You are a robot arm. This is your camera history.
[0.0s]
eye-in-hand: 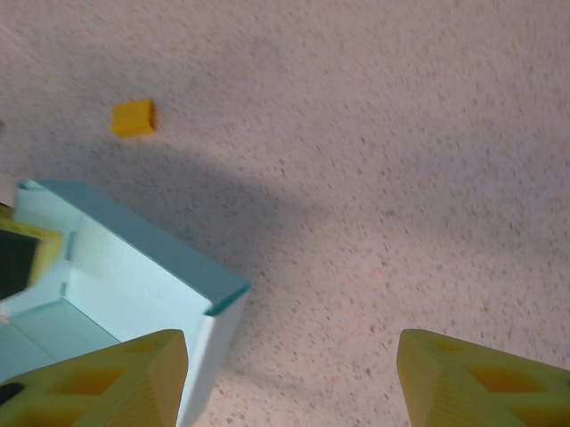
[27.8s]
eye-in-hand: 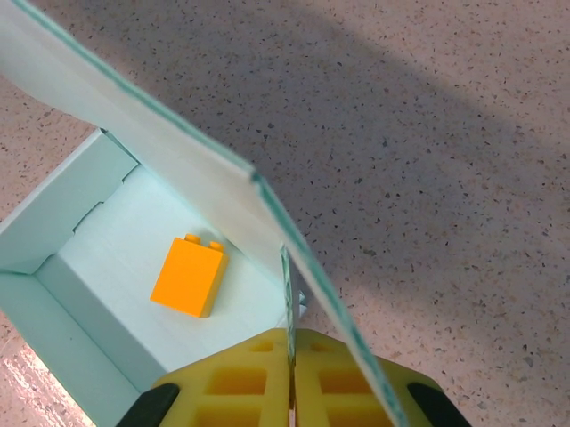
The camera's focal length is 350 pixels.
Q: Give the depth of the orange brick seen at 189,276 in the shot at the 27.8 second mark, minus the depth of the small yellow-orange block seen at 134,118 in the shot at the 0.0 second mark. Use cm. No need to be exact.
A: -15 centimetres
